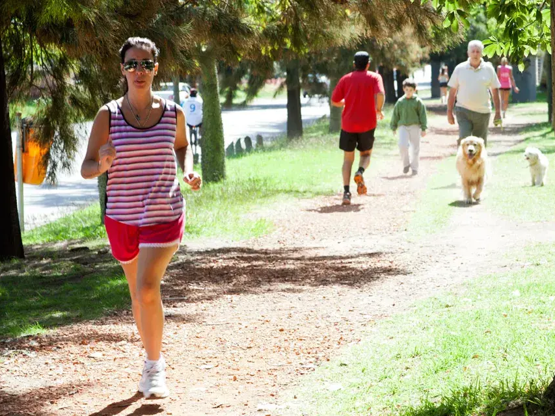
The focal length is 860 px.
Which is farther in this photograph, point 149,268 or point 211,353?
point 211,353

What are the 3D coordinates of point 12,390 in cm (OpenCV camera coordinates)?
(-156, 107, 507)

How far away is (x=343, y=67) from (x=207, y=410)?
21671mm

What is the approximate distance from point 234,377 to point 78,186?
55.5ft

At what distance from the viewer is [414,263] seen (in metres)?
8.72

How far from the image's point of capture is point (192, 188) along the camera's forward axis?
458cm

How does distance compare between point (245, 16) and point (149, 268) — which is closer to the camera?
point (149, 268)

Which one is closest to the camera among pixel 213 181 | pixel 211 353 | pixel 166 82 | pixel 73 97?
pixel 211 353

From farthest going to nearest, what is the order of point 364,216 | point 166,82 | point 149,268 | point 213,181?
point 213,181
point 364,216
point 166,82
point 149,268

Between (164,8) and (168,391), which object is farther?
(164,8)

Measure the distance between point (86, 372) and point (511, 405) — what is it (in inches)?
108

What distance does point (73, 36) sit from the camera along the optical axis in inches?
260

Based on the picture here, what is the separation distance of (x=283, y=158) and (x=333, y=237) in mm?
10608

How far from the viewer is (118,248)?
465cm

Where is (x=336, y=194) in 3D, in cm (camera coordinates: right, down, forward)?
(100, -24, 1473)

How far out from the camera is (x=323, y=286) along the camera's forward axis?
7.93 m

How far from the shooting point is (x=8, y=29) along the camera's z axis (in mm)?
7251

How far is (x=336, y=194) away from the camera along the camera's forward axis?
48.0 ft

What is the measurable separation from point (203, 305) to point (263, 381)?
2.22 metres

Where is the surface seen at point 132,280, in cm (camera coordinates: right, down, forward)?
(-81, 40, 479)

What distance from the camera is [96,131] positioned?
4609 mm

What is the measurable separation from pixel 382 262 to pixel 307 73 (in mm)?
17907

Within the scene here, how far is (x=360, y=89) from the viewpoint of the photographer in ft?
41.3
